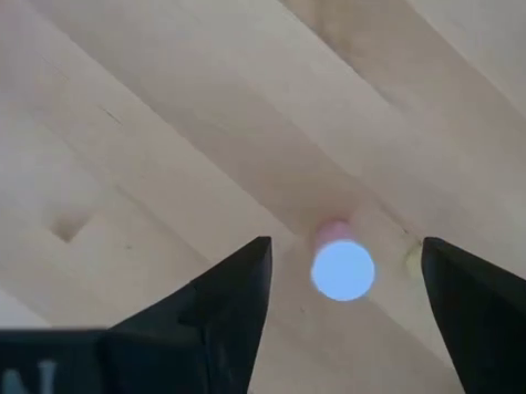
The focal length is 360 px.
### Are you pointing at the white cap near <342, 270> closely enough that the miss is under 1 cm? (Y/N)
N.

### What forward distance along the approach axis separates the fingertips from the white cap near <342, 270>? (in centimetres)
About 3.7 cm.

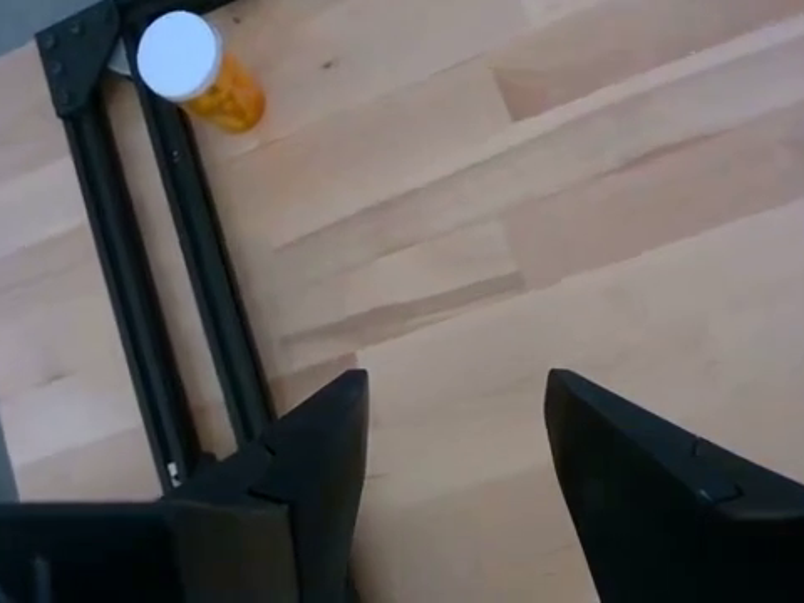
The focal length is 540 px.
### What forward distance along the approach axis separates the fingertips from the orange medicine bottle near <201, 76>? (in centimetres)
About 21.0 cm.

